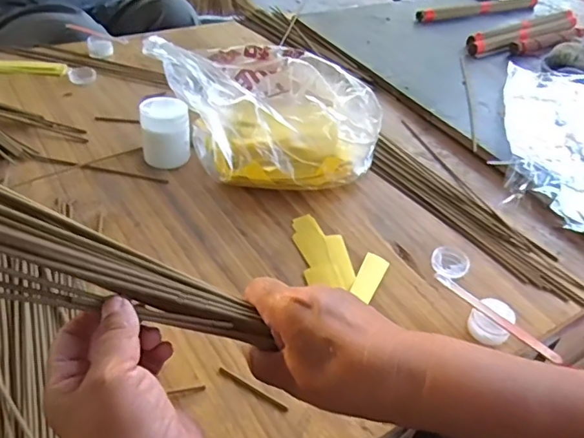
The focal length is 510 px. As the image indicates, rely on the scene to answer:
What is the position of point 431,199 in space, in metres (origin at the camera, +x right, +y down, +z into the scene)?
(0.164, -0.023, 0.602)

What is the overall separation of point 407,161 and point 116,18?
66.4cm

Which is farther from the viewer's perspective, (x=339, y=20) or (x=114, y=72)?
(x=339, y=20)

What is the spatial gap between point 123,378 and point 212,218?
31.9 cm

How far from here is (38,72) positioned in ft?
2.455

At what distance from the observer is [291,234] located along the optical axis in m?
0.540

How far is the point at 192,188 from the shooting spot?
58.6 cm

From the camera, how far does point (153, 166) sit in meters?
0.607

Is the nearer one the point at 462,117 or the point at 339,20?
the point at 462,117

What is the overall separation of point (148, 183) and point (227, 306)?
320mm

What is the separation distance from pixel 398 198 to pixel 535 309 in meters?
0.192

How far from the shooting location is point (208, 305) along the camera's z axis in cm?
30.0

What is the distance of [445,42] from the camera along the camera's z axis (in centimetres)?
91.7

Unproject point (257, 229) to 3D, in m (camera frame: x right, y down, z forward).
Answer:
(-0.037, 0.011, 0.541)

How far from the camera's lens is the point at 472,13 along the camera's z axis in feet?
3.376

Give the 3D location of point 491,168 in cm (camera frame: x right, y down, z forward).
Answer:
(25.4, -6.5, 65.3)

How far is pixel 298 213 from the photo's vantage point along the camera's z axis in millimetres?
568

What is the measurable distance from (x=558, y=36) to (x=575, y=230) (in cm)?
55.6

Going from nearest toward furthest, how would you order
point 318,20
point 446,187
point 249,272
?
1. point 249,272
2. point 446,187
3. point 318,20

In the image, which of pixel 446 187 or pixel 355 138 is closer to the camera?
pixel 355 138

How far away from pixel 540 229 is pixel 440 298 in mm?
177

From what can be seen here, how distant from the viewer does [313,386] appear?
27.7cm

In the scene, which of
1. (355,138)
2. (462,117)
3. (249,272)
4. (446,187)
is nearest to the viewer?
(249,272)
